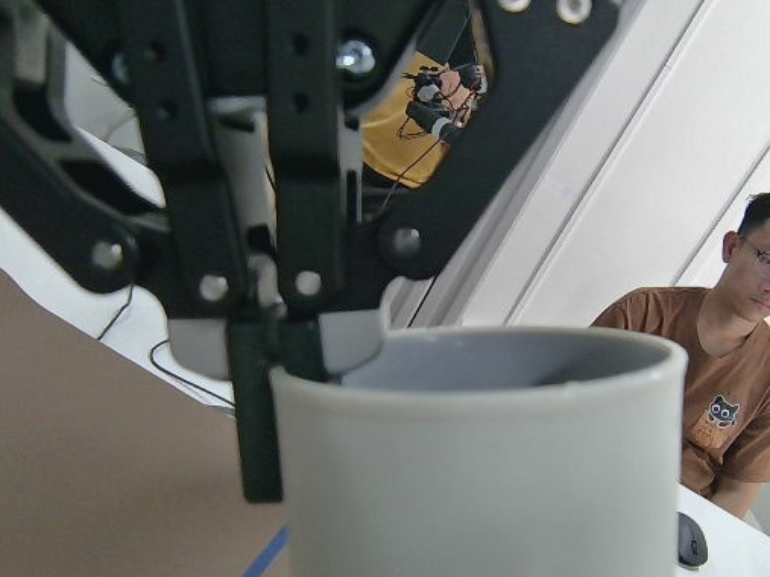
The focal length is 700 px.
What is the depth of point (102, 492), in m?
0.481
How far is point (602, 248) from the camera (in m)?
2.416
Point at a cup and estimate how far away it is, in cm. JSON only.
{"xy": [480, 483], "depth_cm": 10.8}
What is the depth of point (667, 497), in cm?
12.8
